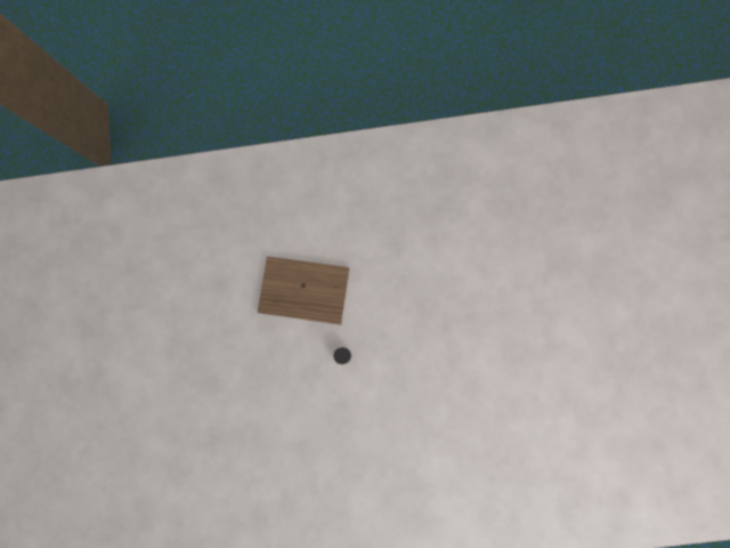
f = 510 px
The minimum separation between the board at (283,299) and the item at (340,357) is 4.4cm.
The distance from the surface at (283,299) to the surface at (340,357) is 16.6cm.
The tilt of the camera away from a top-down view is 9 degrees.
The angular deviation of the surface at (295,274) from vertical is 90 degrees.
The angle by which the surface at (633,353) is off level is 0 degrees.
